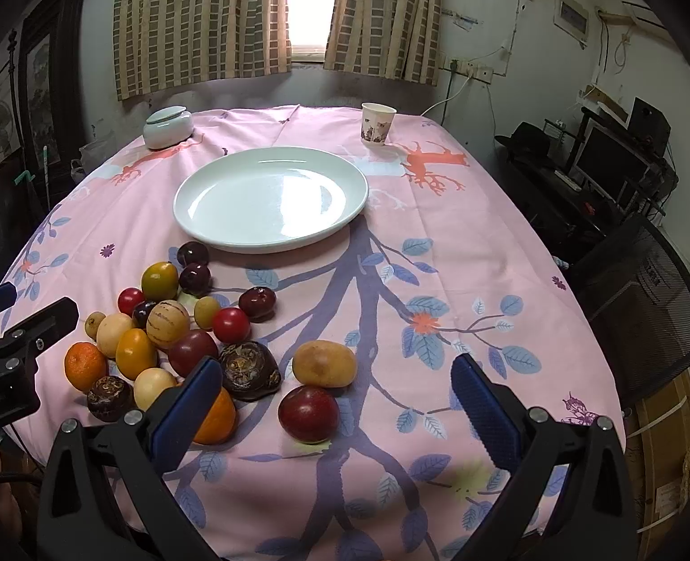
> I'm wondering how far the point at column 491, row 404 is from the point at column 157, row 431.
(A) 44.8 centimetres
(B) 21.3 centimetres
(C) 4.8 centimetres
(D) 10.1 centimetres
D
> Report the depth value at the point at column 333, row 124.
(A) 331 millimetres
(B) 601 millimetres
B
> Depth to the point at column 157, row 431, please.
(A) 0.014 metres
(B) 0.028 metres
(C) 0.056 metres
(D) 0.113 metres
C
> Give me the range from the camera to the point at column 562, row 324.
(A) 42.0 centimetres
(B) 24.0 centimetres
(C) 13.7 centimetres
B
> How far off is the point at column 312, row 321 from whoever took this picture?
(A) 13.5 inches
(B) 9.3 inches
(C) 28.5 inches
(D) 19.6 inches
B
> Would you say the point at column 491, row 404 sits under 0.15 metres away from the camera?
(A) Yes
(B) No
A
